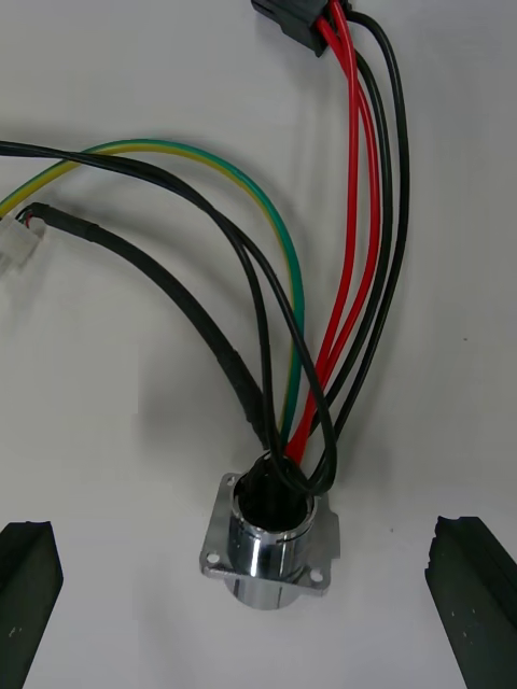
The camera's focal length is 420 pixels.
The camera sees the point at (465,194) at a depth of 10cm.
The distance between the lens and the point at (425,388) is 11cm.
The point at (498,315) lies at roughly 11cm from the camera.
